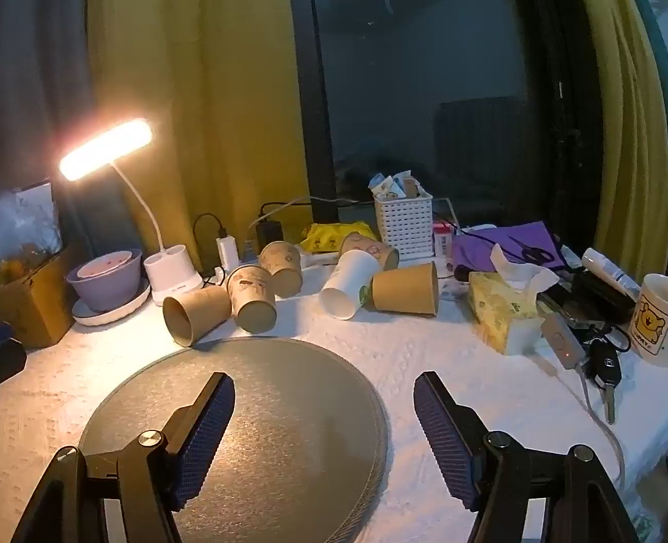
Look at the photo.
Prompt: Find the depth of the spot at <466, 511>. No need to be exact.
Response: Somewhere near 16 cm.

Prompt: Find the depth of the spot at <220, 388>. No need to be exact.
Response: Somewhere near 10 cm.

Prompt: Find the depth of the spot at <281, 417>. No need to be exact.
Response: Somewhere near 26 cm.

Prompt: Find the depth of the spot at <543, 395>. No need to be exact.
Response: Somewhere near 24 cm.

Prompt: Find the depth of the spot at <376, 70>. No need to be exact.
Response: Somewhere near 63 cm.

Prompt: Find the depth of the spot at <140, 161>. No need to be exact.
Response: Somewhere near 47 cm.

